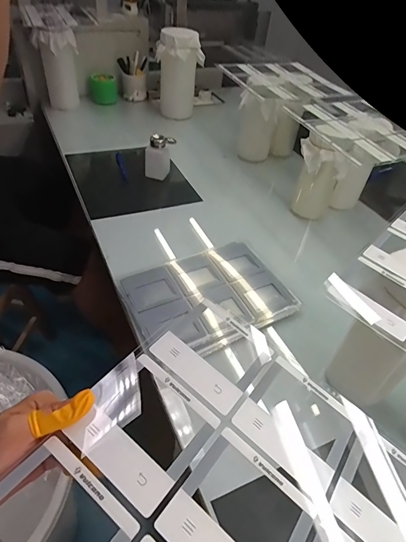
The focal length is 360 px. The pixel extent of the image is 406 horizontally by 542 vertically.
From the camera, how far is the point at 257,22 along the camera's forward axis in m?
2.354

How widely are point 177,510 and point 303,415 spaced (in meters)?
0.659

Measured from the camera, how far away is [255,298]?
2.287 ft

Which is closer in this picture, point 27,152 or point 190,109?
point 27,152

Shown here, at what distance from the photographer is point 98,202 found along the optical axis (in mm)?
1071

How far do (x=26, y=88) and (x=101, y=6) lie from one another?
0.444 metres

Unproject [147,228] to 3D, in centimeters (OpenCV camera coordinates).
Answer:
(-14.2, -10.7, 92.9)

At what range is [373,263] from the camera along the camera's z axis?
43.9 cm

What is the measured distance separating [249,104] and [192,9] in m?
1.531

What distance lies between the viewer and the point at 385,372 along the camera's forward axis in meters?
0.521

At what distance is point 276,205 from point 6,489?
3.976 feet

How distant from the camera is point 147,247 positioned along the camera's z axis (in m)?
0.960

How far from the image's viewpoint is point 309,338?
106.9cm

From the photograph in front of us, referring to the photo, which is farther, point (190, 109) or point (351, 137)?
point (190, 109)

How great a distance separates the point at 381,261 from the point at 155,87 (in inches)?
57.04

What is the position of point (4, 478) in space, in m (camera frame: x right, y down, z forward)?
(-0.130, 0.136, 0.238)

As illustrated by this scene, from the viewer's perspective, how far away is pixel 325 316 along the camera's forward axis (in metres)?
1.045

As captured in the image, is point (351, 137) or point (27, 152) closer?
point (351, 137)

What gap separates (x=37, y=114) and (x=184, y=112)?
1.966ft

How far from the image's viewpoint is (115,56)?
1.383 m

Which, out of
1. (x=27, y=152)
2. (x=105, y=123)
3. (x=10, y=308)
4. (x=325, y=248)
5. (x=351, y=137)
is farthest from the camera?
(x=105, y=123)

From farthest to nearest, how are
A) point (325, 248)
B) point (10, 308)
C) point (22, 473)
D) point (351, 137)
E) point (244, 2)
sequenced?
point (244, 2)
point (10, 308)
point (325, 248)
point (351, 137)
point (22, 473)

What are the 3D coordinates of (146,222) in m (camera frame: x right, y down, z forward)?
(-0.141, -0.120, 0.907)
